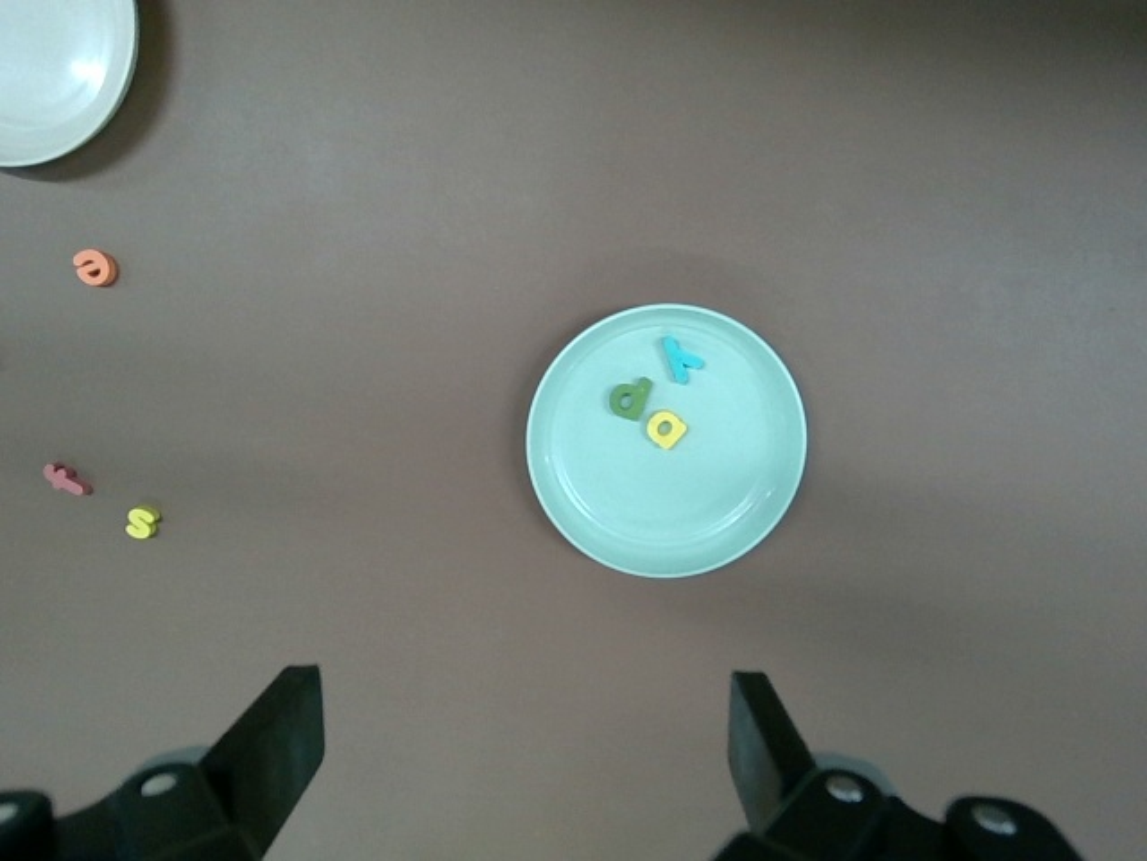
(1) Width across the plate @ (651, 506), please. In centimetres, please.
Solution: 20
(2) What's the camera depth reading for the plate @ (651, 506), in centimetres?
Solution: 53
